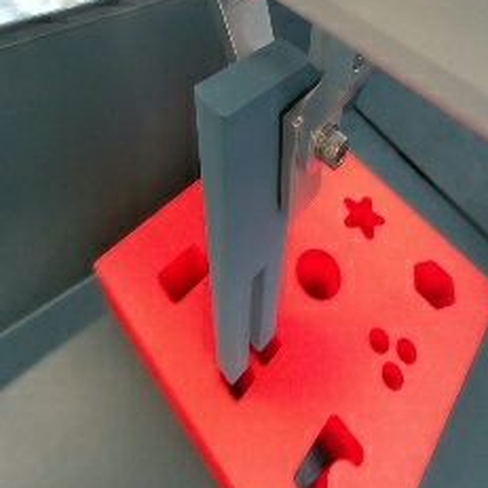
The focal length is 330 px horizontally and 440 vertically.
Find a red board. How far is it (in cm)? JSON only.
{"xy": [368, 368], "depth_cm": 22.4}
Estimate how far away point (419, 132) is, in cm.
39.7
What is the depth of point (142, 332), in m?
0.217
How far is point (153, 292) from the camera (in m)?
0.232
